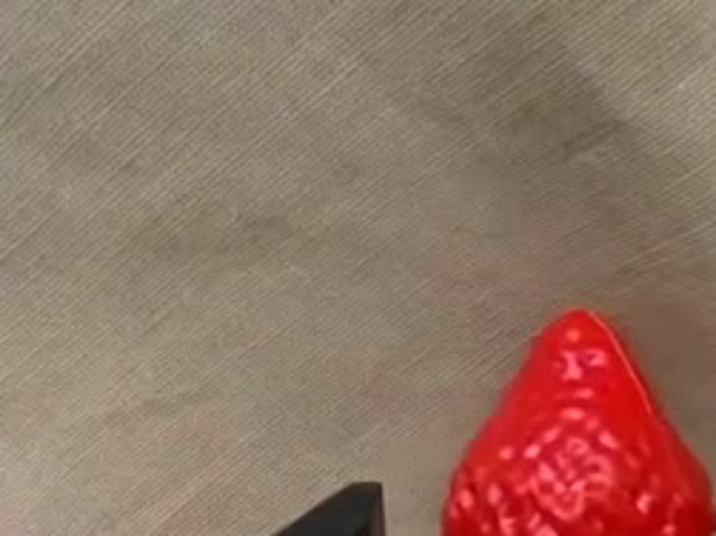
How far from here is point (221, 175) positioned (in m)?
0.11

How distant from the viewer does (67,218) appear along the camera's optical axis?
115mm

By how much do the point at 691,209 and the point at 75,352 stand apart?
81 mm

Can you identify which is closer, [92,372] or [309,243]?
[309,243]

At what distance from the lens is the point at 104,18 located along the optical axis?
0.11 metres

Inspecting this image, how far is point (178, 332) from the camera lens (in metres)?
0.12

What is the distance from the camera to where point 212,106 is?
10.7 centimetres

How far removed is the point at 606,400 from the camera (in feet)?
0.32

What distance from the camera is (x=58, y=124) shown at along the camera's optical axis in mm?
111

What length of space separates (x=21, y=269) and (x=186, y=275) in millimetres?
22

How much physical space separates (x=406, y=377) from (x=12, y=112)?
0.06 metres

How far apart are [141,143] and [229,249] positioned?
1.5 cm

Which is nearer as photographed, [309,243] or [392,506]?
[309,243]

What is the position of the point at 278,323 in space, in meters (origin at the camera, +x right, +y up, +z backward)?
(-0.009, -0.007, -0.118)

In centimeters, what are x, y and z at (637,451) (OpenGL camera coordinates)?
(3.0, -2.0, -9.5)

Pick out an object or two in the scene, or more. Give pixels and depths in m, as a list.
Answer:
- red strawberry (580, 480): 0.094 m
- tan cloth (275, 161): 0.106 m

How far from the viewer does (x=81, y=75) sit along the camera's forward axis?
0.358 ft
